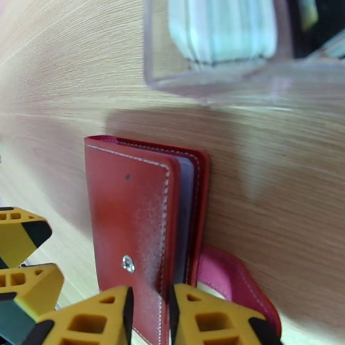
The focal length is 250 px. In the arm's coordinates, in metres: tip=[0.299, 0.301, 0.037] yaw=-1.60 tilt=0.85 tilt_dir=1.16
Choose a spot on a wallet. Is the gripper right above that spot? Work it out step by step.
Wallet: at (128, 209)
Going straight down, the gripper lands at: (161, 289)
Gap right in the picture ≈ -0.022 m
Gap up in the picture ≈ 0.029 m
Picture right, in the arm's axes = (cos(yaw), sin(yaw)) = (cos(-1.60), sin(-1.60)) = (-0.029, -1.000)
Picture up, in the arm's axes = (-sin(yaw), cos(yaw)) = (1.000, -0.029)
Move = gap right × picture right + gap up × picture up = -0.022 × (-0.029, -1.000) + 0.029 × (1.000, -0.029) = (0.030, 0.021) m
Goal = tip + move = (0.299, 0.301) + (0.030, 0.021) = (0.329, 0.322) m
Length of the move = √(0.030² + 0.021²) = 0.037 m
Lined up (within 0.02 m)? 0.037 ≥ 0.02, so no
